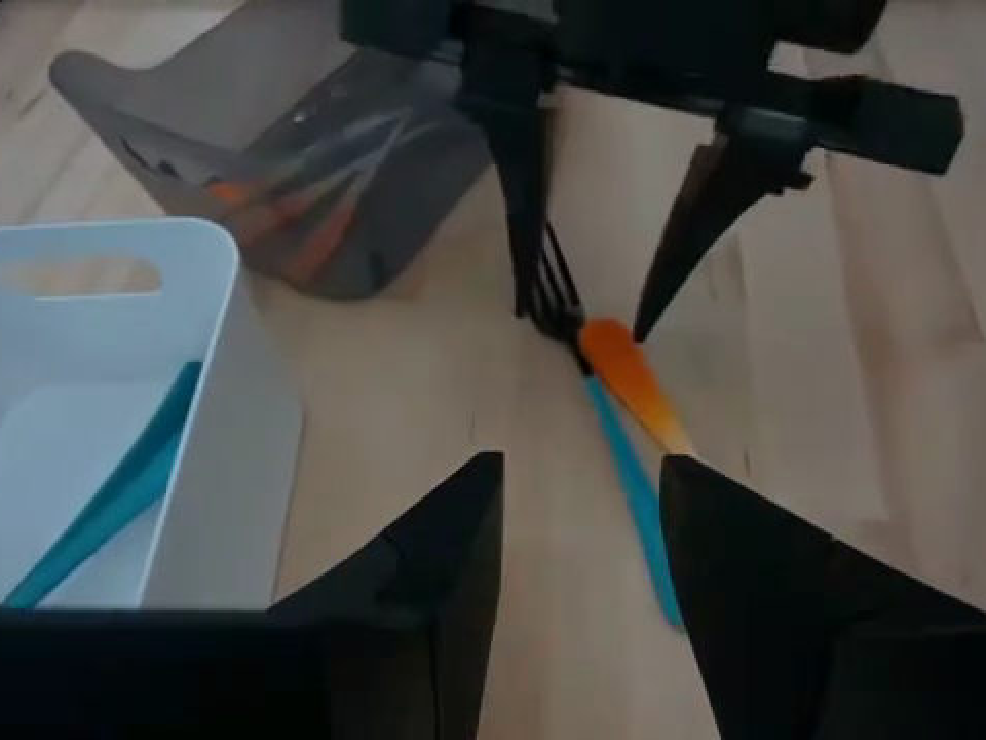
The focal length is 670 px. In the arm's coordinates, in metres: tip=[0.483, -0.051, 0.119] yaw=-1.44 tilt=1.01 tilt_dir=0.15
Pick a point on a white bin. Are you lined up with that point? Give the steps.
White bin: at (19, 379)
Where the gripper would land if lowered straight down: (583, 677)
Error right in the picture ≈ -0.216 m
Error up in the picture ≈ 0.107 m
Picture right, in the arm's axes = (cos(yaw), sin(yaw)) = (cos(-1.44), sin(-1.44)) = (0.130, -0.991)
Picture up, in the arm's axes = (-sin(yaw), cos(yaw)) = (0.991, 0.130)
Move = error right * picture right + error up * picture up = -0.216 * (0.130, -0.991) + 0.107 * (0.991, 0.130) = (0.078, 0.228) m
Goal = tip + move = (0.483, -0.051) + (0.078, 0.228) = (0.561, 0.177) m
Distance to move = sqrt(0.078^2 + 0.228^2) = 0.241 m
Lined up (within 0.02 m)? 0.241 >= 0.02, so no
